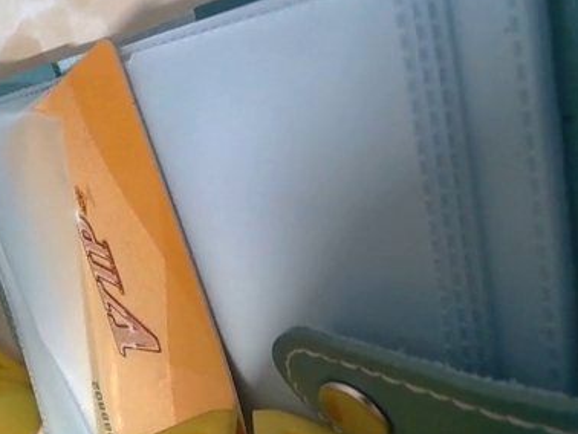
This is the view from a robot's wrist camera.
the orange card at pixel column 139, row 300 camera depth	4 inches.
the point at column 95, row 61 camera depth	4 inches.
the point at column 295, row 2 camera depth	3 inches.
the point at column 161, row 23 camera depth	4 inches.
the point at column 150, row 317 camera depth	4 inches.
